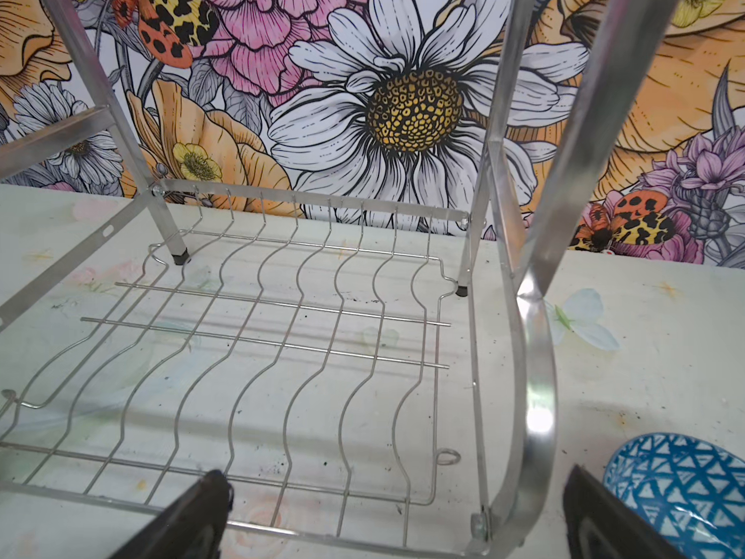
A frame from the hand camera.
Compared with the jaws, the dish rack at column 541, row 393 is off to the right.
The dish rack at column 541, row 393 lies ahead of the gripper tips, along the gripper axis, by 2.9 cm.
